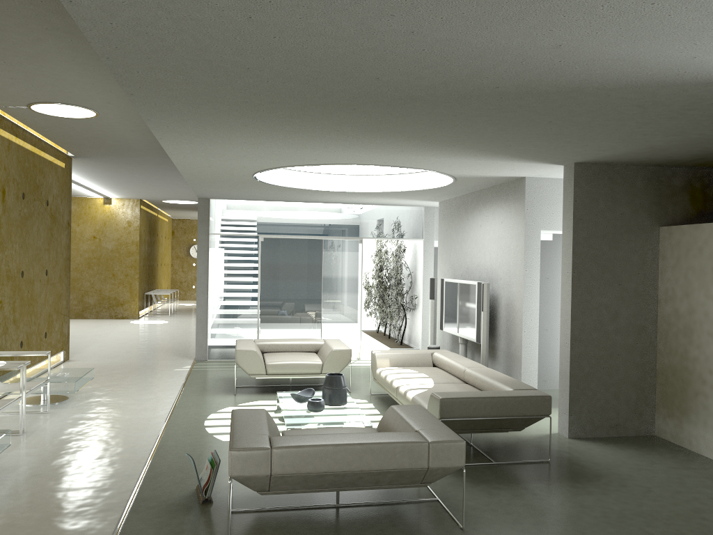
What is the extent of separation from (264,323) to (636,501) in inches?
276

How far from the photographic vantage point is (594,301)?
6087 mm

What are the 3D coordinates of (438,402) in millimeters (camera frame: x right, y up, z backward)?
(683, -1131, -5157)

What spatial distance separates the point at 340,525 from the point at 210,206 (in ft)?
23.8

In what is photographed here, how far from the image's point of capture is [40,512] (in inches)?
160

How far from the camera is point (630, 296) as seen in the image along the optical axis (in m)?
6.16

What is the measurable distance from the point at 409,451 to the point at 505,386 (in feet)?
6.93

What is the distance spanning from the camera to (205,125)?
465 cm

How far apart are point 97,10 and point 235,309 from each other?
810 centimetres

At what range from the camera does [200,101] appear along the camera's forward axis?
3954 mm

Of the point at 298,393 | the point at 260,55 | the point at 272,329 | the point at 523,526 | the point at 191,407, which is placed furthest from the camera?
the point at 272,329

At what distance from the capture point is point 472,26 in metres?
2.62

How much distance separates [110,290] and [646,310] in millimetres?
14294

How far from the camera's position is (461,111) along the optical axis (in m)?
4.08

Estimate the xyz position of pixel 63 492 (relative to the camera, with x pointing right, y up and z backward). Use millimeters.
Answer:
(-2096, -1613, -4421)

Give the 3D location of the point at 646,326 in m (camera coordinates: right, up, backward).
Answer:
(2.91, -0.59, -6.20)

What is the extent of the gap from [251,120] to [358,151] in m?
1.40

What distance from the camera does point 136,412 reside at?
6.77m

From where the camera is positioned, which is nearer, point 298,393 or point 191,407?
point 298,393

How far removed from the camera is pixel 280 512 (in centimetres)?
415

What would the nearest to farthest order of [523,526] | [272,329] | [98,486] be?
[523,526] → [98,486] → [272,329]

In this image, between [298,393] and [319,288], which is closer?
[298,393]

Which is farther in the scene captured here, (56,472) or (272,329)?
(272,329)
